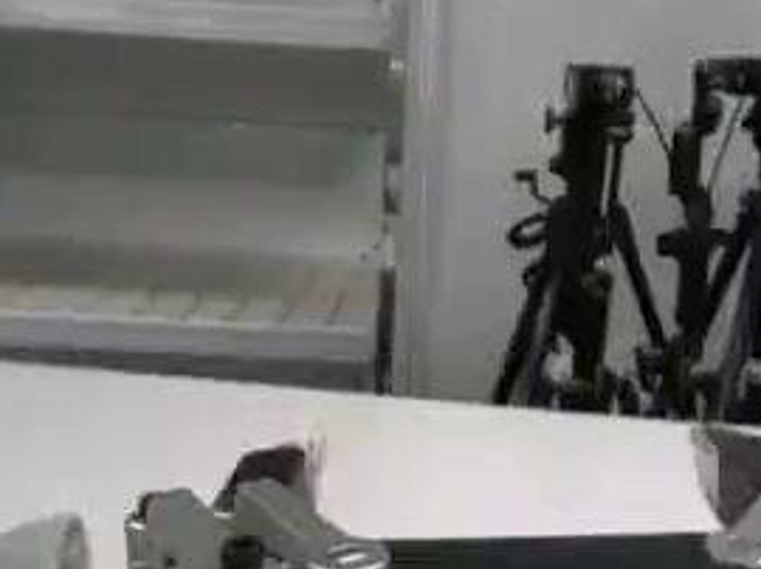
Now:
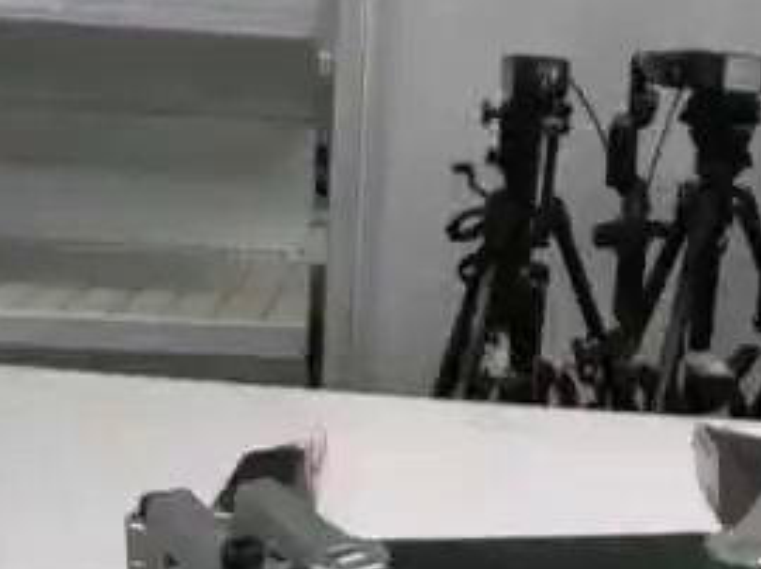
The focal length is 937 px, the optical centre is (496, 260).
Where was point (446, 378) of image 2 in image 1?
[505, 385]
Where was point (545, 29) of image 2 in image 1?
[608, 35]
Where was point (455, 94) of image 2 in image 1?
[519, 103]
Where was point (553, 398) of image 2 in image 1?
[615, 406]
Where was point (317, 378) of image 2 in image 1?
[383, 383]
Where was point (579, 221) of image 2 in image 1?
[641, 229]
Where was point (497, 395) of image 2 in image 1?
[558, 403]
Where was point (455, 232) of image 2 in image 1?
[515, 239]
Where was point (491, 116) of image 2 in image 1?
[554, 125]
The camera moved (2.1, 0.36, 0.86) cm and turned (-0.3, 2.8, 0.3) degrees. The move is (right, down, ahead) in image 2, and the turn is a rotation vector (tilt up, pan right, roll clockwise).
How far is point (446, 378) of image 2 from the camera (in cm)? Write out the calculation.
In image 1: (505, 385)
Lens distortion: small
Corrected for the turn = (505, 385) rotated by (0.3, -2.8, -0.3) degrees = (460, 380)
Disparity in x = 460 - 446 = 14 px
Pixels from centre = 460 - 496 = -36 px
Depth = (focal length * move right - pixels from centre * move ahead) / disparity = (937 * 2.1 - (-36) * 0.86) / 14 = (1967.7 - (-30.96)) / 14 = 1998.66 / 14 = 142.8 cm
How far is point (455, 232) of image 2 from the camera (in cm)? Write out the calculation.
In image 1: (515, 239)
Lens distortion: small
Corrected for the turn = (515, 239) rotated by (0.3, -2.8, -0.3) degrees = (469, 234)
Disparity in x = 469 - 455 = 14 px
Pixels from centre = 469 - 496 = -27 px
Depth = (focal length * move right - pixels from centre * move ahead) / disparity = (937 * 2.1 - (-27) * 0.86) / 14 = (1967.7 - (-23.22)) / 14 = 1990.92 / 14 = 142.2 cm
